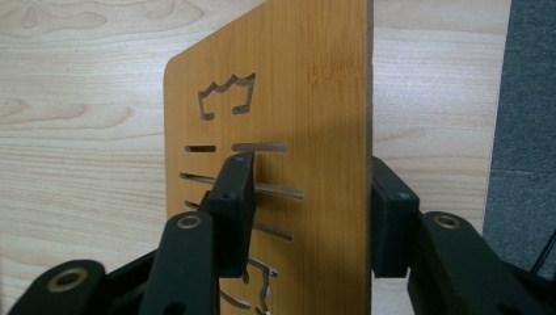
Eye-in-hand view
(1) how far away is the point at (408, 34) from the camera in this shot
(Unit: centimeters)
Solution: 15.5 centimeters
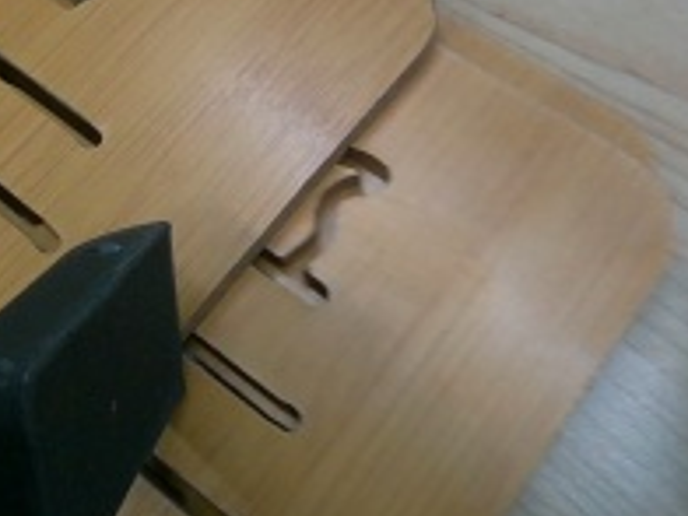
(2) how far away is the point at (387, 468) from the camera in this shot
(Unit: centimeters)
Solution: 9.6 centimeters
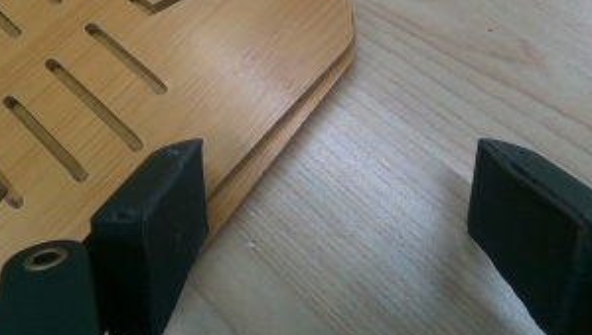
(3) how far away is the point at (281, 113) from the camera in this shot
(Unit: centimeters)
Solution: 9.7 centimeters
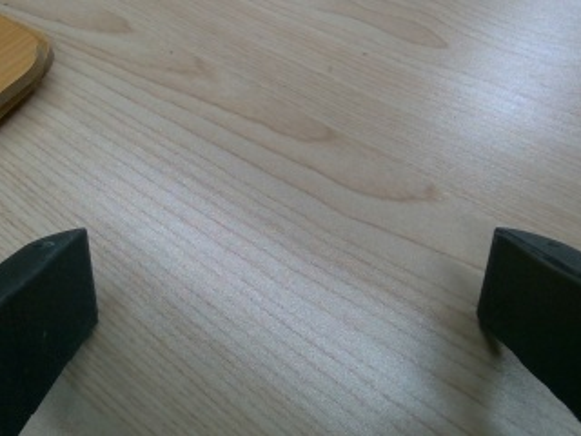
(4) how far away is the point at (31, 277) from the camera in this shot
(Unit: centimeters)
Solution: 6.0 centimeters
